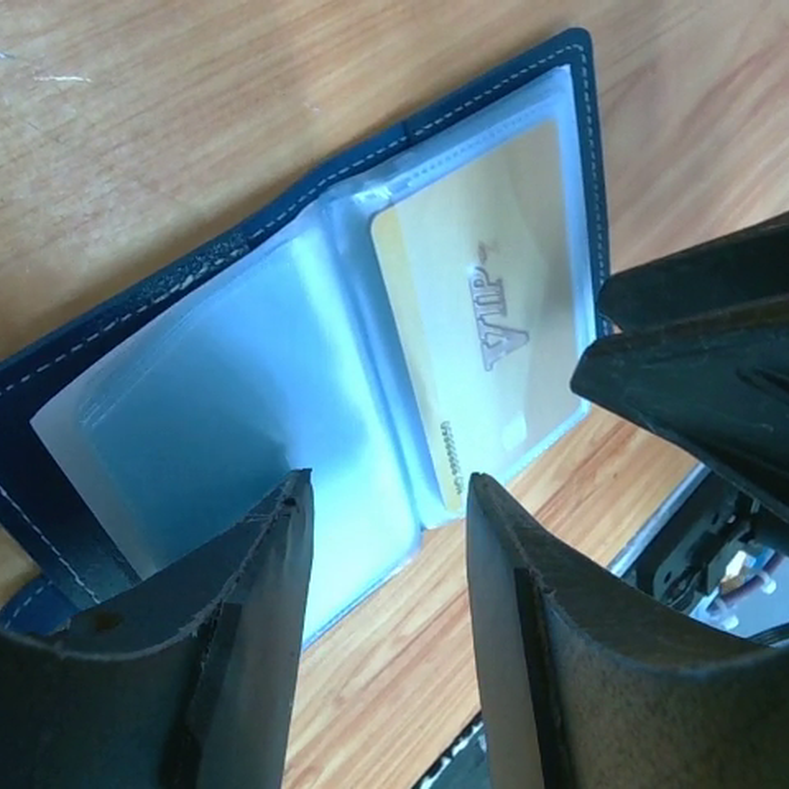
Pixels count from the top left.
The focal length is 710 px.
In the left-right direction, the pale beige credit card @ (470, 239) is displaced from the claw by 0.7 in right.
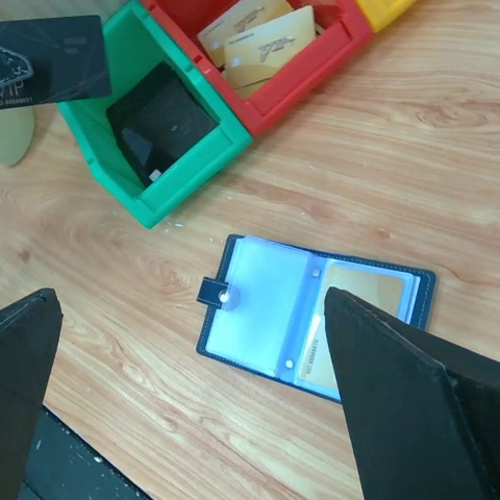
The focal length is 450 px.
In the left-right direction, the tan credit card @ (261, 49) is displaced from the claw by 2.7 in right.
